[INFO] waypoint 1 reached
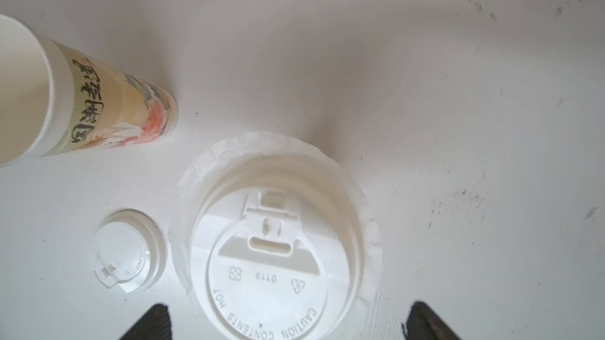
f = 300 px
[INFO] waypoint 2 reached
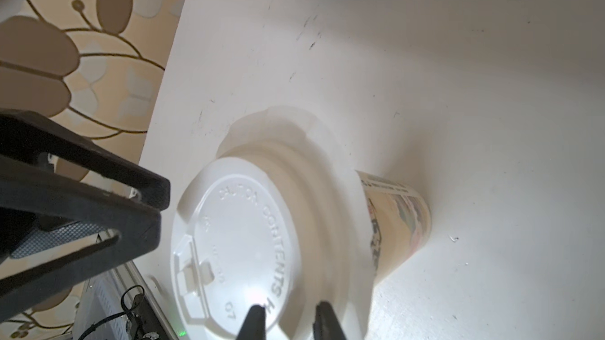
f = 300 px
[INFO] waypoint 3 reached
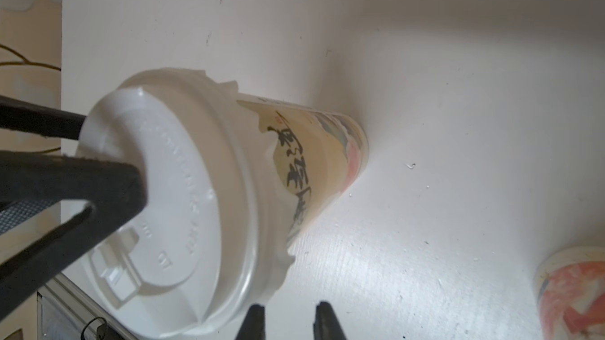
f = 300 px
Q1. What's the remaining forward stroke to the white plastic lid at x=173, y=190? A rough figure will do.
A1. 2 centimetres

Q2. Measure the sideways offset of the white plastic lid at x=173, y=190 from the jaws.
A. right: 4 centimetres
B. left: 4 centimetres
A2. B.

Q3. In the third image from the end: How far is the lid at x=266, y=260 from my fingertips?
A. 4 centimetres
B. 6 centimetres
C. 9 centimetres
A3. B.

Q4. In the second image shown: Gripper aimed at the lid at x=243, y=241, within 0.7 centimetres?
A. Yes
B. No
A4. B.

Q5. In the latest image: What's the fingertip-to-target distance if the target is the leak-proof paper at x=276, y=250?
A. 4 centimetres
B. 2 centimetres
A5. B.

